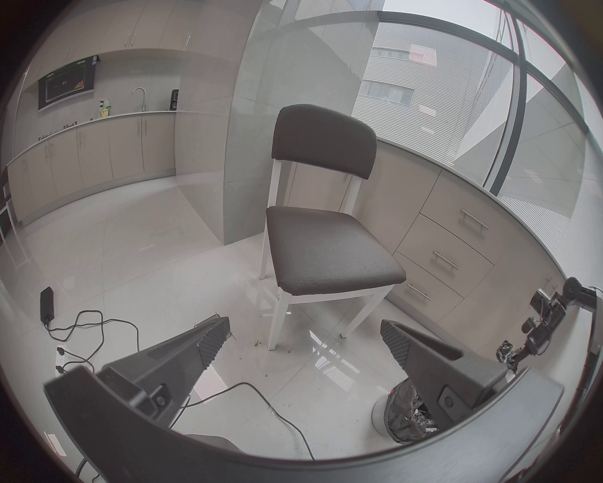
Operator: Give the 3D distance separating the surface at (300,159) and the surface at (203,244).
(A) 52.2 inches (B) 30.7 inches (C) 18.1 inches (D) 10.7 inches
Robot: B
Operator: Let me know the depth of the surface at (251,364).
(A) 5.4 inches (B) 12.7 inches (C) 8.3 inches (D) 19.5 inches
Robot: D
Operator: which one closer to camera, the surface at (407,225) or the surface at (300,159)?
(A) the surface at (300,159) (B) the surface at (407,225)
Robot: A
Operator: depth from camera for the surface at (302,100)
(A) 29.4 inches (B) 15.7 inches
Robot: A
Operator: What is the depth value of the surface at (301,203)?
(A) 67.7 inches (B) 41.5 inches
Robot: B
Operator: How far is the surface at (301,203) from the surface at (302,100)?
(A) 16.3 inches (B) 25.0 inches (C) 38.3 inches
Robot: B
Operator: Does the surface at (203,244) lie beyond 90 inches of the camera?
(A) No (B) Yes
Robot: A
